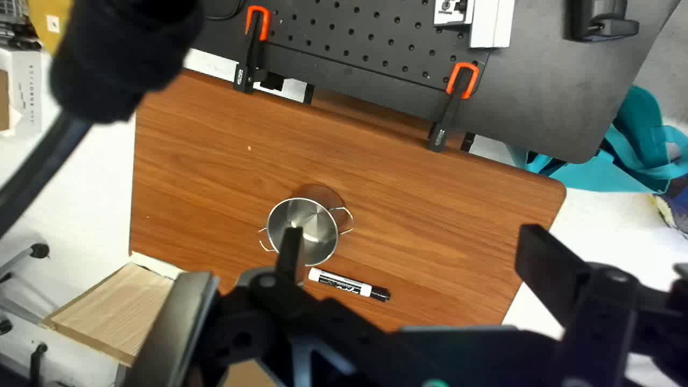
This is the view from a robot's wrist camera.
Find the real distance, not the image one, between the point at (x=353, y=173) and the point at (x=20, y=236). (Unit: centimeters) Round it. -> About 224 centimeters.
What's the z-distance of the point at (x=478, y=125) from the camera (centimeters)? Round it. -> About 49 centimeters.
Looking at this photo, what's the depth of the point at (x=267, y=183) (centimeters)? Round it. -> The camera is 58 centimeters from the point at (x=267, y=183).
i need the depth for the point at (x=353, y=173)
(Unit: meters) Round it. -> The point at (x=353, y=173) sits about 0.53 meters away.
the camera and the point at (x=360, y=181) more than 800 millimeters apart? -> no
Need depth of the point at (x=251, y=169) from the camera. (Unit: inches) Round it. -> Depth: 23 inches.
